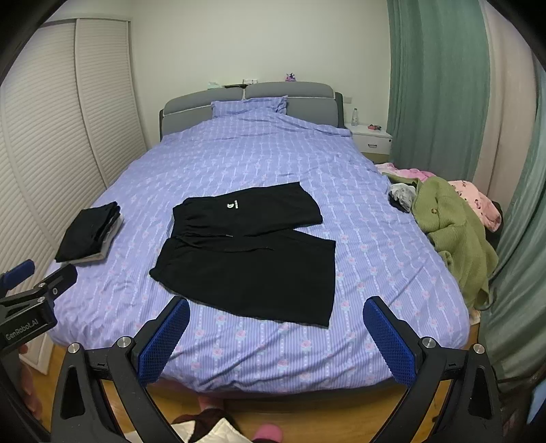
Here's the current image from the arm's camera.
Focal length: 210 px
The estimated depth of the white nightstand at pixel x=372, y=140 from the camera is 1.89 meters.
In the comparison between the point at x=298, y=89 and the point at x=258, y=302, the closer to the camera is the point at x=258, y=302.
The point at x=180, y=206 has a depth from the camera of 0.74 meters.
The camera is separated from the point at x=429, y=138 by 1.25 meters.
The range from the camera to the point at x=393, y=110 is 1.65 meters.
The distance between the camera and the point at x=430, y=168 comes out to 1.35 meters.
The white nightstand at pixel x=372, y=140 and the point at x=393, y=110 sit about 0.43 meters from each other.
